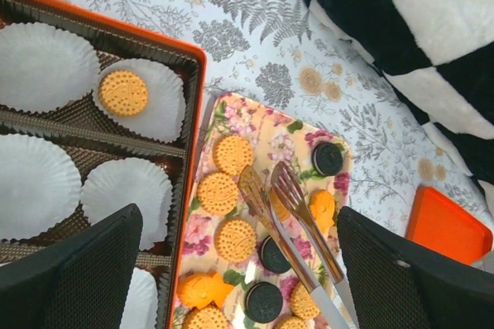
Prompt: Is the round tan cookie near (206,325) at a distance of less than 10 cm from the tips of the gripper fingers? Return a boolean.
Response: False

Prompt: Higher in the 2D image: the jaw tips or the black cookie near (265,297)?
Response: The jaw tips

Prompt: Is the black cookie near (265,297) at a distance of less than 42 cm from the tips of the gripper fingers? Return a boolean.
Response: True

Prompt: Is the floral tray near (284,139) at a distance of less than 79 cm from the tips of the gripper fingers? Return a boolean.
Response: True

